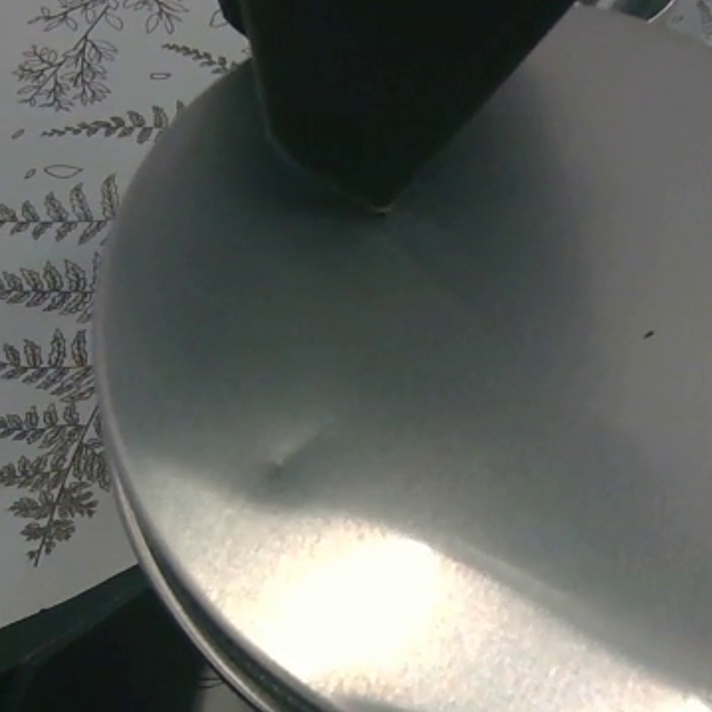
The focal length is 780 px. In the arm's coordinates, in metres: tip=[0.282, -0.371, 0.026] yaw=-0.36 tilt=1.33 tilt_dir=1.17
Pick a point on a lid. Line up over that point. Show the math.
Lid: pixel (548, 421)
Where the gripper would land: (445, 563)
Offset right in the picture ≈ -0.005 m (measured parallel to the ground, though from here the point appears right of the landing spot)
Offset up in the picture ≈ -0.016 m (measured parallel to the ground, though from here the point appears above the landing spot)
Picture right, in the arm's axes = (cos(yaw), sin(yaw)) = (cos(-0.36), sin(-0.36)) = (0.936, -0.352)
Picture up, in the arm's axes = (-sin(yaw), cos(yaw)) = (0.352, 0.936)
Move = offset right × picture right + offset up × picture up = -0.005 × (0.936, -0.352) + (-0.016) × (0.352, 0.936) = (-0.010, -0.013) m
Target = tip + move = (0.282, -0.371) + (-0.010, -0.013) = (0.272, -0.384) m
Length of the move = √((-0.010)² + (-0.013)²) = 0.016 m
Lined up to begin with (within 0.02 m)? 0.016 < 0.02, so yes
